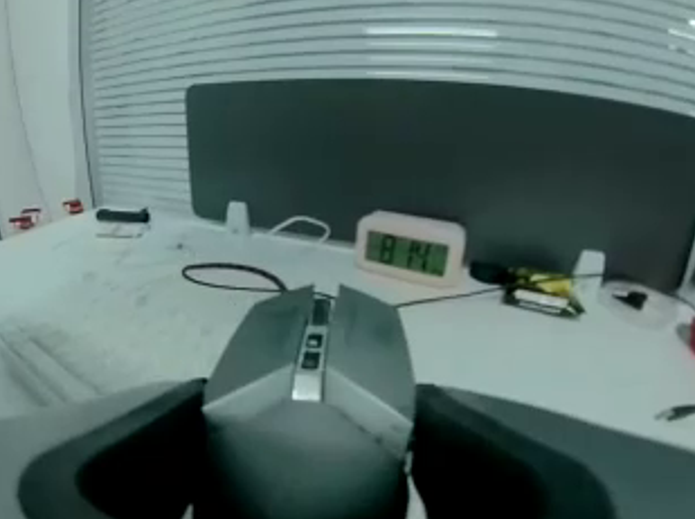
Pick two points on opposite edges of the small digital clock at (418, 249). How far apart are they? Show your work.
True size ~ 13.6 cm
Endpoints: (356, 238), (462, 257)
Apparent size = sqrt((462 - 356)**2 + (257 - 238)**2) = 108 px
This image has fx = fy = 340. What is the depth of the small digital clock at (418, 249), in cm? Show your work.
Distance from the camera = focal length * true size / apparent size = 340 * 13.6 / 108 = 42.8 cm
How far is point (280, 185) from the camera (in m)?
0.520
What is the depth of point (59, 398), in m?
0.195
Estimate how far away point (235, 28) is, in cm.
54.0
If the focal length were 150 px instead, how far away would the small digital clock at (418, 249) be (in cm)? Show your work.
Distance from the camera = focal length * true size / apparent size = 150 * 13.6 / 108 = 18.9 cm
